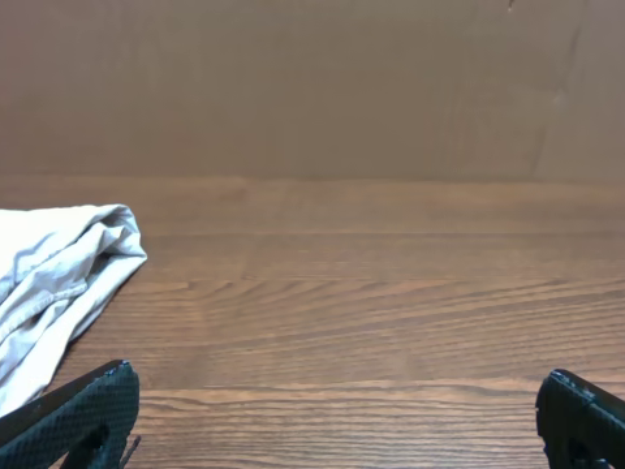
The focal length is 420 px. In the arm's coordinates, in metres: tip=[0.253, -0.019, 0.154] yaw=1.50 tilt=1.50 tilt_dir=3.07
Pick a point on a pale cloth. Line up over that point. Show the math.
Pale cloth: pixel (25, 269)
Where the gripper would land: below the picture
Gap right in the picture ≈ -0.224 m
Gap up in the picture ≈ 0.188 m
Picture right, in the arm's axes = (cos(yaw), sin(yaw)) = (cos(1.50), sin(1.50)) = (0.071, 0.997)
Picture up, in the arm's axes = (-sin(yaw), cos(yaw)) = (-0.997, 0.071)
Move = gap right × picture right + gap up × picture up = -0.224 × (0.071, 0.997) + 0.188 × (-0.997, 0.071) = (-0.203, -0.210) m
New position = tip + move = (0.253, -0.019) + (-0.203, -0.210) = (0.050, -0.229) m
Length of the move = √((-0.203)² + (-0.210)²) = 0.292 m
Lined up to begin with (within 0.02 m)? 0.292 ≥ 0.02, so no
